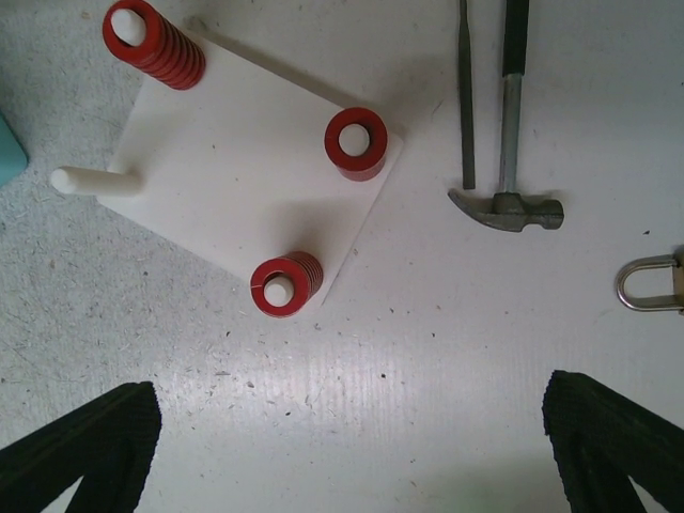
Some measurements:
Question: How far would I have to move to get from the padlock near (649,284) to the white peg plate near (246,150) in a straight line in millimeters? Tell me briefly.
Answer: Just about 260 millimeters.

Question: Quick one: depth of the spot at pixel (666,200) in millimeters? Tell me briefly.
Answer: It's roughly 246 millimeters from the lens.

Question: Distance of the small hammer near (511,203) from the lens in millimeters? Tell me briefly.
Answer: The camera is 239 millimeters from the small hammer near (511,203).

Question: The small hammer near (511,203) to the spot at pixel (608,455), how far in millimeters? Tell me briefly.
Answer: About 185 millimeters, straight-line.

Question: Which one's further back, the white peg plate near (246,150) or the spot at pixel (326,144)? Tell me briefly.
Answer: The white peg plate near (246,150) sits farther back.

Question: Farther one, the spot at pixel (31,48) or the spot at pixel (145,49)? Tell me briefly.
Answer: The spot at pixel (31,48) is the farther one.

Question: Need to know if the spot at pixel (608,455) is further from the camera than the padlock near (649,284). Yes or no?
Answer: No.

